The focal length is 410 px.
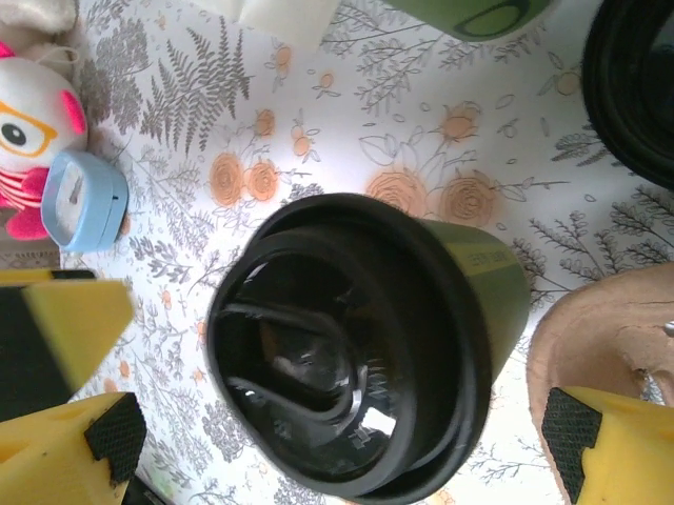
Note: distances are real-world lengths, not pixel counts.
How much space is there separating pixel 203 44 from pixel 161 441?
37.3 cm

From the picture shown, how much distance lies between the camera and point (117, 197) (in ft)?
1.31

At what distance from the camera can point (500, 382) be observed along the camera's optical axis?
0.20m

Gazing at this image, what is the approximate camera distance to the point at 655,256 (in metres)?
0.16

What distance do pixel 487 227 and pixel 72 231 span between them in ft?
1.34

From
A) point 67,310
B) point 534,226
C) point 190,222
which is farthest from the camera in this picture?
point 190,222

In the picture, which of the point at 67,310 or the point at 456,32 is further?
the point at 456,32

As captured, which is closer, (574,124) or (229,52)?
(574,124)

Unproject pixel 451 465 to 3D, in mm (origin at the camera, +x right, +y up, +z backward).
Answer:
(26, -50, -96)

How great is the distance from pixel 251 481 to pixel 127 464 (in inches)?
11.08

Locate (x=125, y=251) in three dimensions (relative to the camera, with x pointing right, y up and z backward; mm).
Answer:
(-222, 0, -424)

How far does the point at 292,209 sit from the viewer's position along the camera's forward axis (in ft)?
0.40

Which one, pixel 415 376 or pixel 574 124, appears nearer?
pixel 415 376

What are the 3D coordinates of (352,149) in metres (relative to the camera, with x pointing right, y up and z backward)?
(0.007, 0.060, -0.240)

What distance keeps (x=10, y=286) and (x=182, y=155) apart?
0.25 meters

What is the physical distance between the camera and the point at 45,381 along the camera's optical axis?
12.0 centimetres

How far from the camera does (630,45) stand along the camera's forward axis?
137 mm

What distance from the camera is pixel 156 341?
1.316ft

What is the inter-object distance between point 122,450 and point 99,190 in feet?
1.21

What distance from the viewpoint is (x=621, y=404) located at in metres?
0.08

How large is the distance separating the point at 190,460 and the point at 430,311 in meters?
0.38

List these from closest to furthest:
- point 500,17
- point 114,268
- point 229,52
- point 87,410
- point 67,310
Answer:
point 87,410 < point 67,310 < point 500,17 < point 229,52 < point 114,268

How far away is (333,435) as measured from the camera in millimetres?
105
